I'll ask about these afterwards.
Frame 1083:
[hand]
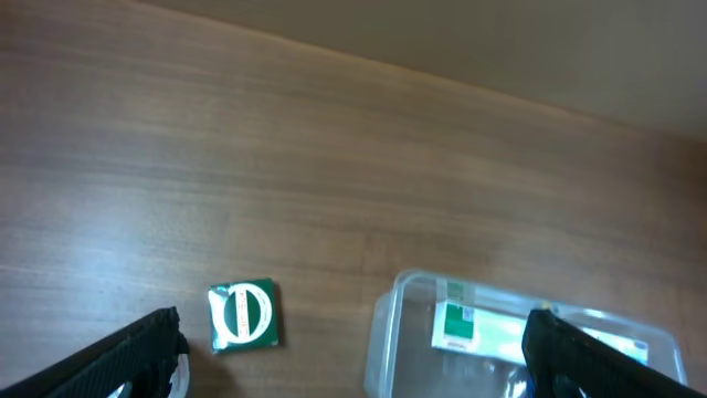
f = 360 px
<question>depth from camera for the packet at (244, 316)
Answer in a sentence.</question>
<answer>The z-distance from the camera to the packet at (244, 316) is 0.350 metres.</answer>
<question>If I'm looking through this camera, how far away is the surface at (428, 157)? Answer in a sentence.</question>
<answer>The surface at (428, 157) has a depth from the camera of 0.503 metres.</answer>
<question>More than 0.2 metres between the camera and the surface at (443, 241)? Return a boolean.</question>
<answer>True</answer>
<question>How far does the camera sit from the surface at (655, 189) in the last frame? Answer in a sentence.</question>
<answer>Relative to the camera, the surface at (655, 189) in the last frame sits at a depth of 0.581 metres.</answer>
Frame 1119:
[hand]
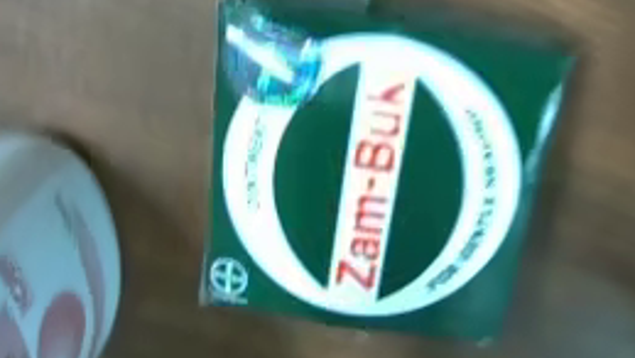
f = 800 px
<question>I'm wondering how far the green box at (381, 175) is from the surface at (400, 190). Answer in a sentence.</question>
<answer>The surface at (400, 190) and the green box at (381, 175) are 0.005 metres apart.</answer>
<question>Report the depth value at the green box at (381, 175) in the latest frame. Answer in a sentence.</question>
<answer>The camera is separated from the green box at (381, 175) in the latest frame by 0.152 metres.</answer>
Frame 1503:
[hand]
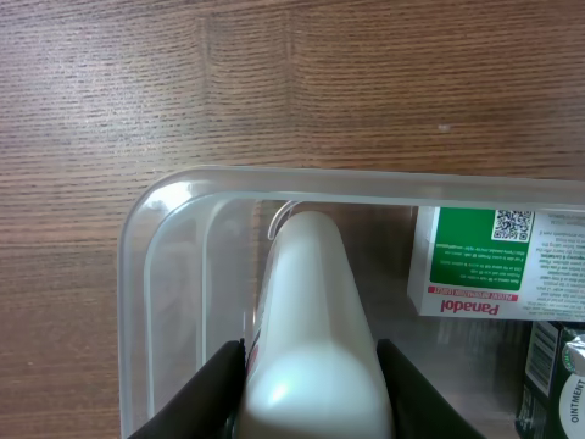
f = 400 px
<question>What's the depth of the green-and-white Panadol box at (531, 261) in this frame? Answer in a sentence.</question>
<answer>The z-distance from the camera to the green-and-white Panadol box at (531, 261) is 0.142 metres.</answer>
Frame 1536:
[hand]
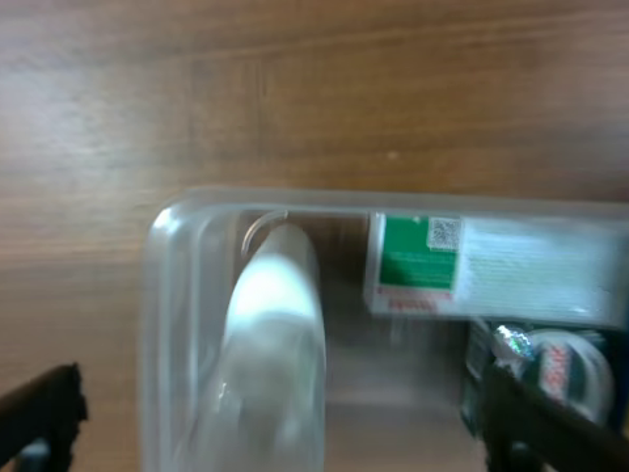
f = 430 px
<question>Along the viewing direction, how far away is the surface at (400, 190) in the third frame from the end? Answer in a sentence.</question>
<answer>The range from the camera to the surface at (400, 190) in the third frame from the end is 0.152 metres.</answer>
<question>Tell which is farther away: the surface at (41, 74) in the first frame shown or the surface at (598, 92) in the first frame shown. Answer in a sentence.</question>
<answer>Measured from the camera, the farther of the surface at (41, 74) in the first frame shown and the surface at (598, 92) in the first frame shown is the surface at (598, 92) in the first frame shown.</answer>
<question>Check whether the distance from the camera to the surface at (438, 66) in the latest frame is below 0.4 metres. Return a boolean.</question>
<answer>True</answer>
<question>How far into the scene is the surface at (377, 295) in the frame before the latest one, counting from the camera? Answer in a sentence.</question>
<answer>From where the picture was taken, the surface at (377, 295) in the frame before the latest one is about 0.186 metres away.</answer>
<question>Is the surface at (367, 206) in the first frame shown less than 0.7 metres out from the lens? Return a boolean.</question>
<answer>True</answer>
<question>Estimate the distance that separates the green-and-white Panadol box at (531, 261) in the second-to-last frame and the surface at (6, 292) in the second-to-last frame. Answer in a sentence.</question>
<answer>As the crow flies, the green-and-white Panadol box at (531, 261) in the second-to-last frame to the surface at (6, 292) in the second-to-last frame is 0.243 metres.</answer>
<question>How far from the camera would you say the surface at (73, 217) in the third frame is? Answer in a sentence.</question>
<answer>The z-distance from the camera to the surface at (73, 217) in the third frame is 0.195 metres.</answer>
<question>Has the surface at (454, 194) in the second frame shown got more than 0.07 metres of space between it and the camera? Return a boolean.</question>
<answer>True</answer>
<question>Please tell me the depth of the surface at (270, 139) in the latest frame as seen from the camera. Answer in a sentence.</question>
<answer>The surface at (270, 139) in the latest frame appears at a camera distance of 0.219 metres.</answer>
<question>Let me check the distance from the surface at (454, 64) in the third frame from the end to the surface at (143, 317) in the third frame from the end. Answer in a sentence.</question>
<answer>The 3D distance between the surface at (454, 64) in the third frame from the end and the surface at (143, 317) in the third frame from the end comes to 0.108 metres.</answer>
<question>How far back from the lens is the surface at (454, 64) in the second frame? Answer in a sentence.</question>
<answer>The distance between the lens and the surface at (454, 64) in the second frame is 0.143 metres.</answer>
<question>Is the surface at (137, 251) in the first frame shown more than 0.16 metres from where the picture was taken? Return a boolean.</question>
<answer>True</answer>
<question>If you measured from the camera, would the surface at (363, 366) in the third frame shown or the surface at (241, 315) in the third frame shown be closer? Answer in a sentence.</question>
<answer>For the surface at (363, 366) in the third frame shown versus the surface at (241, 315) in the third frame shown, closer to the camera is the surface at (363, 366) in the third frame shown.</answer>
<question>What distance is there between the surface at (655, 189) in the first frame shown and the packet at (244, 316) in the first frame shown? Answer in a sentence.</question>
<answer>The surface at (655, 189) in the first frame shown and the packet at (244, 316) in the first frame shown are 0.657 metres apart.</answer>
